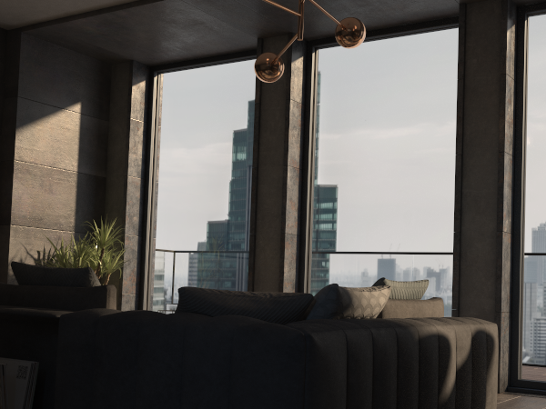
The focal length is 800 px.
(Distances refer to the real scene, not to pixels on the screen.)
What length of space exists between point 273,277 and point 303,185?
89 cm

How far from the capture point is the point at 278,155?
724 cm

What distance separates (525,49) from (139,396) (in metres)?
4.76

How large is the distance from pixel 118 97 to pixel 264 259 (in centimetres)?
252

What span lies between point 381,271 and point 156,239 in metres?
2.55

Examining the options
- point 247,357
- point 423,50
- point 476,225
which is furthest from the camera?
point 423,50

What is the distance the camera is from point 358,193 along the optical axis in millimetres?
7065

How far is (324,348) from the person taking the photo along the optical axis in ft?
8.29

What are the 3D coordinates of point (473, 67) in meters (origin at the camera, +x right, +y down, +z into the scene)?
(1.56, -1.06, 6.35)

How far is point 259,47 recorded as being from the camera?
7.45 meters

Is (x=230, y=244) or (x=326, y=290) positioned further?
(x=230, y=244)

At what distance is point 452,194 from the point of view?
21.7ft

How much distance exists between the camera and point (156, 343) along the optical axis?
9.05ft

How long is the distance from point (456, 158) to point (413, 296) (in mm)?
2547

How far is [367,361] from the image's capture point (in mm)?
2774

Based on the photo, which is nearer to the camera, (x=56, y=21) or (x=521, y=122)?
(x=521, y=122)

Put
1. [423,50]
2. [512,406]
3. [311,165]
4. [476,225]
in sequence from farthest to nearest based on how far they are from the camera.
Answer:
1. [311,165]
2. [423,50]
3. [476,225]
4. [512,406]

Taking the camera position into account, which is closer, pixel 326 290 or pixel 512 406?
pixel 326 290

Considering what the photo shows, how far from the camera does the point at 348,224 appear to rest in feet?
23.2

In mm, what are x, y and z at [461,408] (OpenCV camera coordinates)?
(842, 912, 3565)

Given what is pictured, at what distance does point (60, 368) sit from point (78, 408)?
0.18 meters

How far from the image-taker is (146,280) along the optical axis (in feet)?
27.1

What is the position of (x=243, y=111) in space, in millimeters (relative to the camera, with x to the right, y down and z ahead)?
(-289, -901, 7841)
